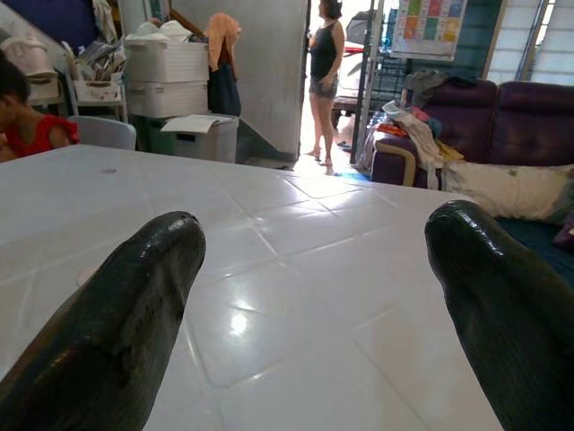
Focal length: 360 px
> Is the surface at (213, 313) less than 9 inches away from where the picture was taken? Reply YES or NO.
NO
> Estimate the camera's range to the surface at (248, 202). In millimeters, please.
493 millimeters
